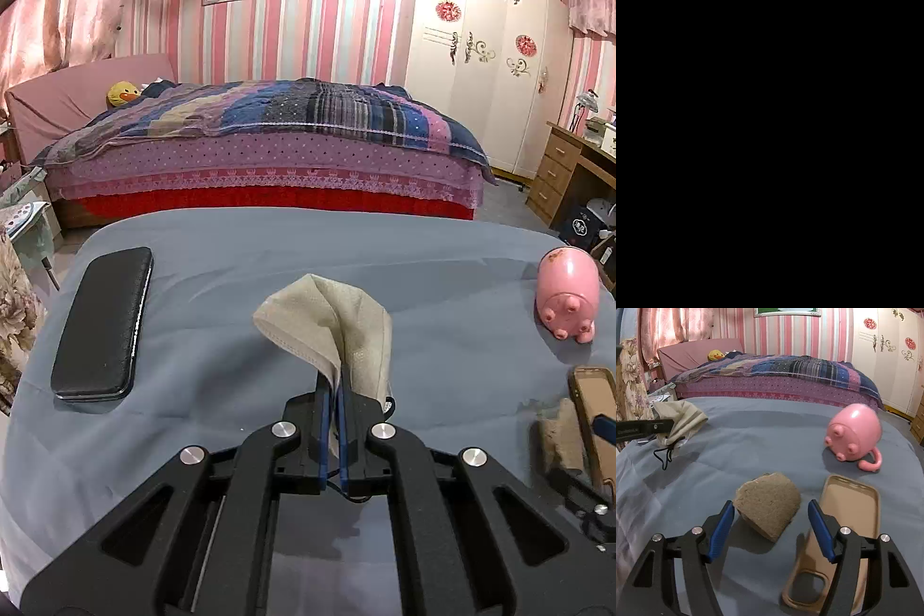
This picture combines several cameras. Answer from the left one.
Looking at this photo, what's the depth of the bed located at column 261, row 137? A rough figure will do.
The bed located at column 261, row 137 is at a depth of 0.90 metres.

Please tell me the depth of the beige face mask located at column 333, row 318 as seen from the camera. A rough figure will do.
The depth of the beige face mask located at column 333, row 318 is 0.13 metres.

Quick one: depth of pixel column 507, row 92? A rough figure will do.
In camera coordinates, pixel column 507, row 92 has a depth of 1.51 metres.

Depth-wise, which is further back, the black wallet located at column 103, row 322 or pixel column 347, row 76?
Measured from the camera, the farther of the black wallet located at column 103, row 322 and pixel column 347, row 76 is pixel column 347, row 76.

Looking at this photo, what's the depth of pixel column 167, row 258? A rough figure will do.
Along the camera's viewing axis, pixel column 167, row 258 is 0.26 metres out.

